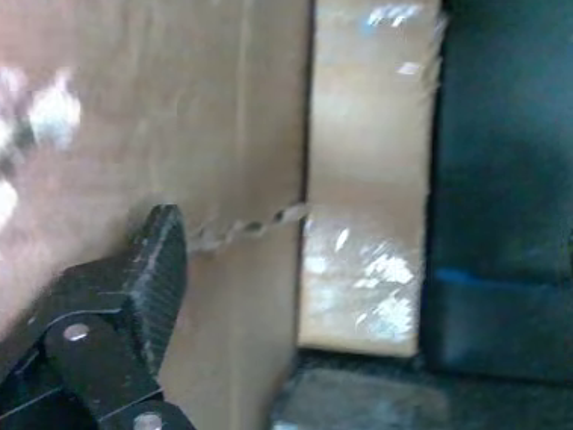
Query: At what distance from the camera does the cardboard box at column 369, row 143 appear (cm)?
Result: The cardboard box at column 369, row 143 appears at a camera distance of 29.3cm.
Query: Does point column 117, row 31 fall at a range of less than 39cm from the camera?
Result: yes
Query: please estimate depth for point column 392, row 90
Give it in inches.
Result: Point column 392, row 90 sits 11.3in from the camera.
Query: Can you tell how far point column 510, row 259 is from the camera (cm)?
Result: Point column 510, row 259 appears at a camera distance of 31.1cm.
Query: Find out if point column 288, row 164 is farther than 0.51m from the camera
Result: no
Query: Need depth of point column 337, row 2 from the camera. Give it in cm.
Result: The camera is separated from point column 337, row 2 by 28.7cm.
